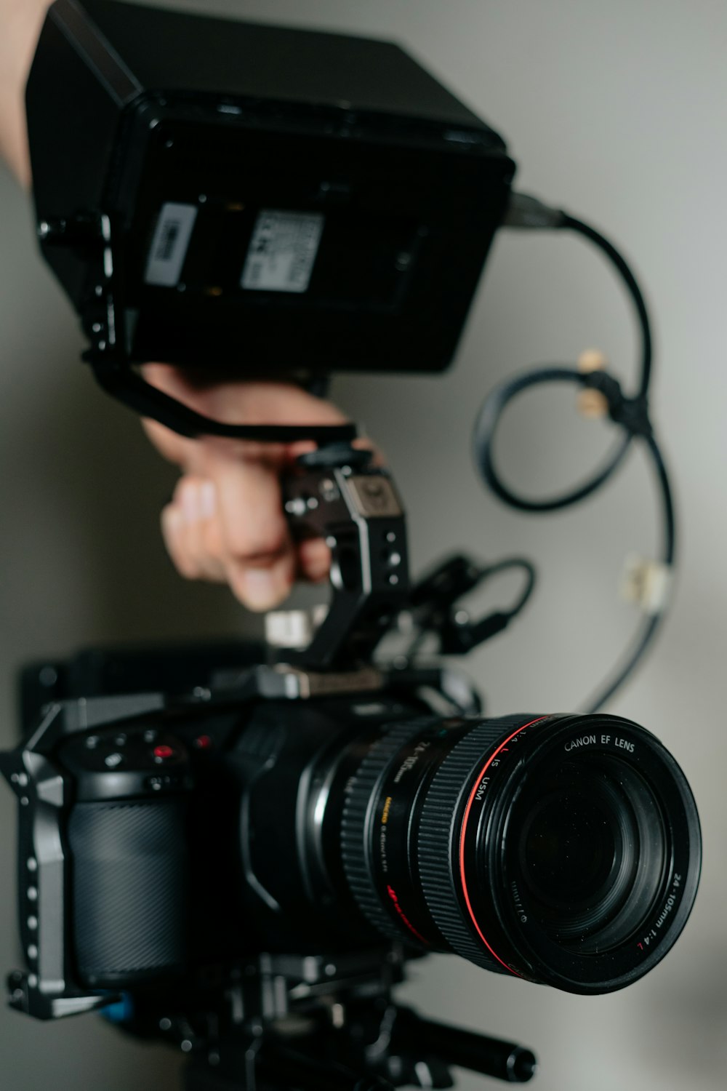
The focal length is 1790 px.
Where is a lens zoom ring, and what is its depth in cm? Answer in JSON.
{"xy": [443, 831], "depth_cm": 58.6}
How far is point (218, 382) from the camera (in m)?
0.74
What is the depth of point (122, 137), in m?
0.63
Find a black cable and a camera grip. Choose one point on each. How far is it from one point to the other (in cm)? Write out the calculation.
Black cable: pixel (618, 412), depth ≈ 76.2 cm
Camera grip: pixel (129, 889), depth ≈ 65.5 cm
Offset across the image ≈ 26.7 cm
Depth offset = 76.2 - 65.5 = 10.7 cm
Distance = sqrt(offset across the image^2 + depth offset^2) = sqrt(26.7^2 + 10.7^2) = 28.8 cm
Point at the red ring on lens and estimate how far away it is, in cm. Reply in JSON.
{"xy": [464, 833], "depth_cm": 57.1}
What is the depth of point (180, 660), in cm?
91.7
